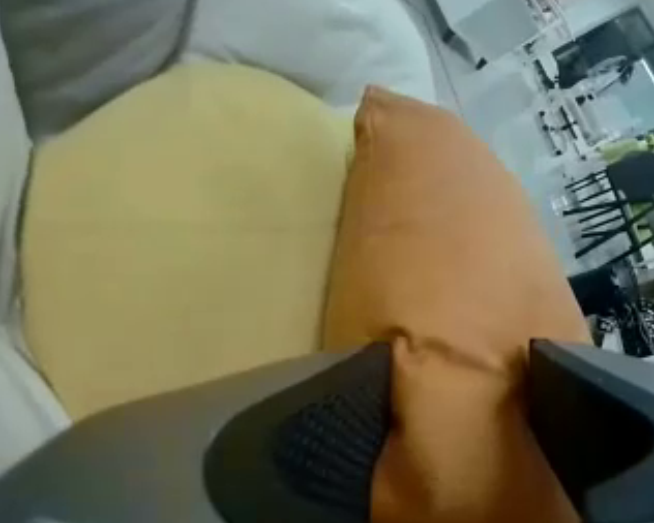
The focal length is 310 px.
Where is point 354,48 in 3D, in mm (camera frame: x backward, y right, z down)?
(-275, 13, -210)

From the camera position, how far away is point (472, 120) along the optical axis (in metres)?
1.109

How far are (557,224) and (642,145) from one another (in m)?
1.137

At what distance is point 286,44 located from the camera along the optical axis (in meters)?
0.253

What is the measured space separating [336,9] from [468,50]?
67.12 inches

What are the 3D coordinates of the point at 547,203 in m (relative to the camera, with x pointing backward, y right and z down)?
(-1.505, 1.274, -0.313)

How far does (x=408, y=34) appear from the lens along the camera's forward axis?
314 mm

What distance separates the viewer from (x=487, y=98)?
1.351 meters

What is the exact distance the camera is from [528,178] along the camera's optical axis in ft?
4.607

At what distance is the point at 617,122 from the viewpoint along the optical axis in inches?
72.24

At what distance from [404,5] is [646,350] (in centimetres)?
192.9

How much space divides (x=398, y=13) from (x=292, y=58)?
0.525ft

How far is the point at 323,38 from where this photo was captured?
260 millimetres

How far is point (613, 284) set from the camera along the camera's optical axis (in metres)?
0.993

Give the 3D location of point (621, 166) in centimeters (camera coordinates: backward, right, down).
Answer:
(-152.5, 211.8, -64.8)

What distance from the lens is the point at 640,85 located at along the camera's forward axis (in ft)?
8.195
